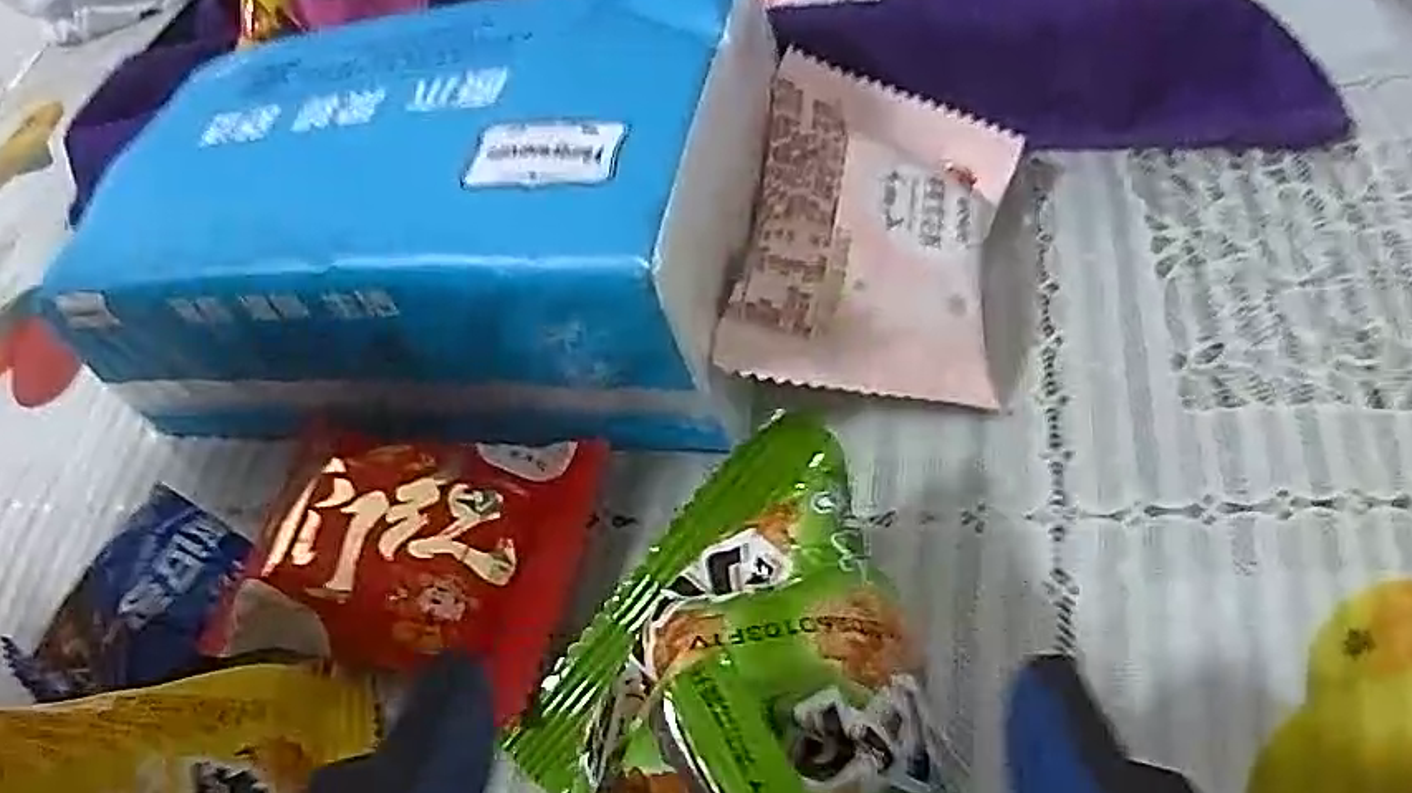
Input: Which way should I push the pale pink packet at (874, 245) to get it farther from the blue wrapper: right or left, from the camera's view?
Output: Right.
Input: If the image centre were the origin and the x-axis pointed right, would the blue wrapper's x value be negative or positive?
Output: Negative.
Input: If a scanner read this picture from top to bottom, which of the blue wrapper or the pale pink packet at (874, 245) would get scanned last?
Output: The blue wrapper.
